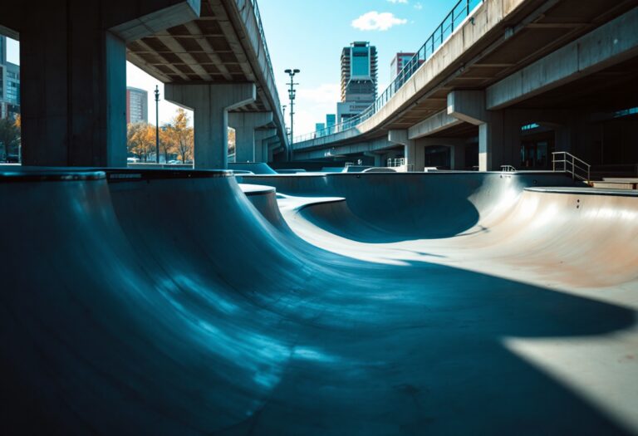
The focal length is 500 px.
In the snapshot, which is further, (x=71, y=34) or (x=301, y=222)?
(x=301, y=222)

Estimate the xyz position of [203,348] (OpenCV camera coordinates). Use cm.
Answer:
(-91, 103, 391)

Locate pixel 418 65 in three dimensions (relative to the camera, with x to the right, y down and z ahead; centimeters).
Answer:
(595, -916, 2969)

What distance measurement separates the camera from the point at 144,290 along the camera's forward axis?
161 inches

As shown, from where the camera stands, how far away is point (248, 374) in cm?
389

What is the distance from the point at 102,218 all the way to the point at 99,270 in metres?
0.57

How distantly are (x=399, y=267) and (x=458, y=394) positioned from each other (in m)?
6.40

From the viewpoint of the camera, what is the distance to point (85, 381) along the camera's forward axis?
266 cm

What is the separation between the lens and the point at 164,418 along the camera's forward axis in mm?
2820

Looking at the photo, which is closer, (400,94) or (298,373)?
(298,373)

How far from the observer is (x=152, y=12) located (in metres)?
12.2

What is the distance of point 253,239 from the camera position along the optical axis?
7801mm

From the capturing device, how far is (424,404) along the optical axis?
11.9ft

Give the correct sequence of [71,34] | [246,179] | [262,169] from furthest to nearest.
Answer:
[262,169] > [246,179] > [71,34]

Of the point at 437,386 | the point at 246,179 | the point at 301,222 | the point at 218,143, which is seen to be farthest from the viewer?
the point at 218,143

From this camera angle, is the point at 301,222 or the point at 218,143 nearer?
the point at 301,222

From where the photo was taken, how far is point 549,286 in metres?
7.86

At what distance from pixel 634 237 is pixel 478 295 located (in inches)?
150

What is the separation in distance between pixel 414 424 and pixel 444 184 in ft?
65.8

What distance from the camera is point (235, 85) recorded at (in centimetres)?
3108

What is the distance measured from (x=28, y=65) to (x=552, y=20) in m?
16.1

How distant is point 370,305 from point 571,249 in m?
6.09

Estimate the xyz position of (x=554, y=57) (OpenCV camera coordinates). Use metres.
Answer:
(10.12, -6.89, 21.28)
